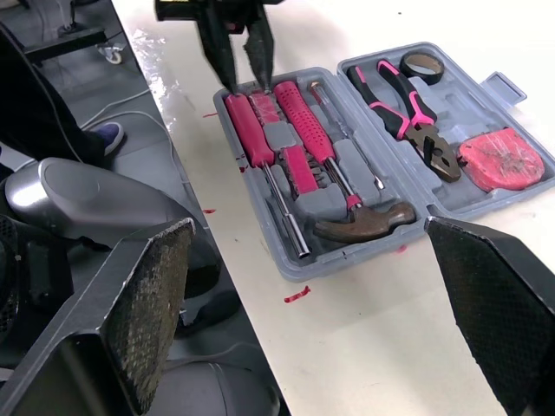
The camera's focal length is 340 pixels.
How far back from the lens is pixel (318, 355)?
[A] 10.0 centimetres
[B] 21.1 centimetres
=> [B]
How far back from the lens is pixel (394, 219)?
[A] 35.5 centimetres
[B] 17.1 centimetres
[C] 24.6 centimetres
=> [C]
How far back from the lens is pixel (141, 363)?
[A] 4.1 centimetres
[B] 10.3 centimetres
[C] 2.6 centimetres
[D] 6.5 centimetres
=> [D]
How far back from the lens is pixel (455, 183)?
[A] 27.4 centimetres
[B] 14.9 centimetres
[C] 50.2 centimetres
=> [A]
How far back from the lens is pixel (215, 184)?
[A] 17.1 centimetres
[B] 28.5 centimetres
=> [B]
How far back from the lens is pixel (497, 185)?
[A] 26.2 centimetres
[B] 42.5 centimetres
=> [A]
